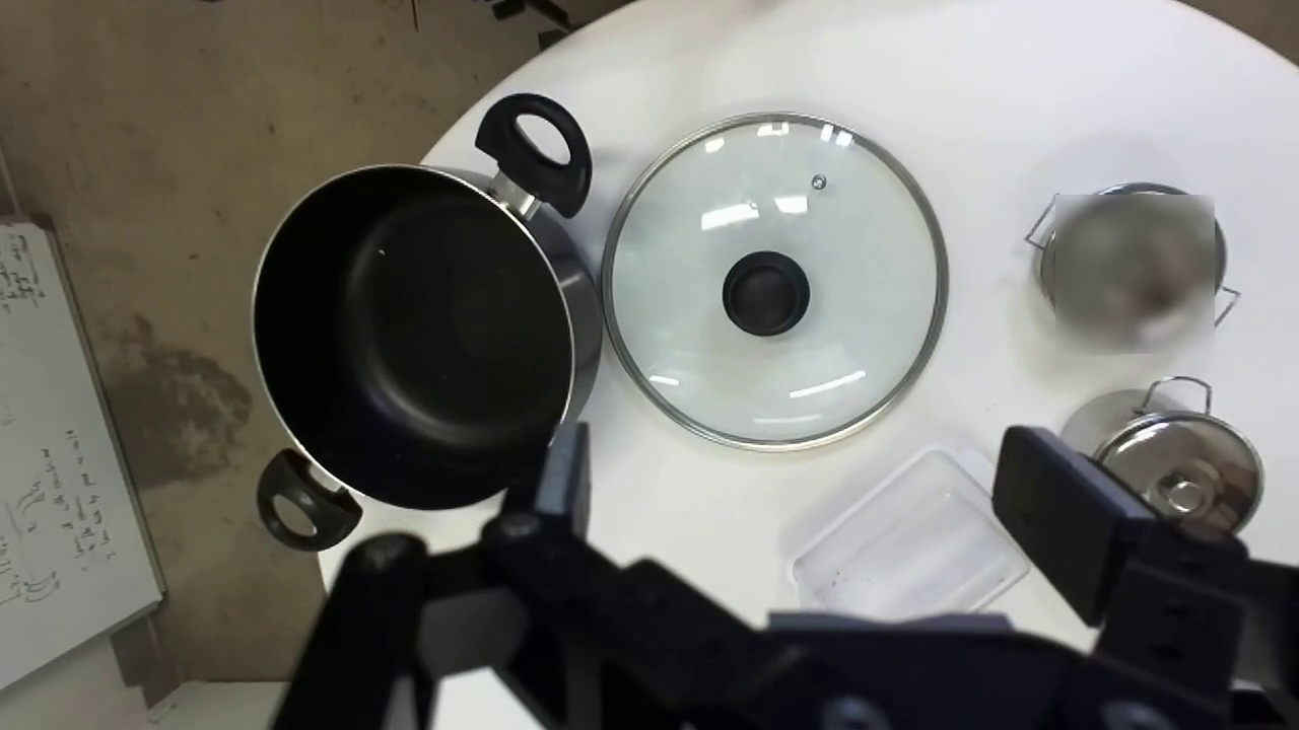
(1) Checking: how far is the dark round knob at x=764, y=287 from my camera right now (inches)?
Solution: 20.0 inches
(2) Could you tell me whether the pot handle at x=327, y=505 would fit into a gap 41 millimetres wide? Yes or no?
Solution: No
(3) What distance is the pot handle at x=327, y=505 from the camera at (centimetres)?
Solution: 54.7 centimetres
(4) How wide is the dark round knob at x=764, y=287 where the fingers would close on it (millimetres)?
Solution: 59 millimetres
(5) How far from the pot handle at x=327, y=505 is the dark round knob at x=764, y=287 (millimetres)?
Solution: 354 millimetres
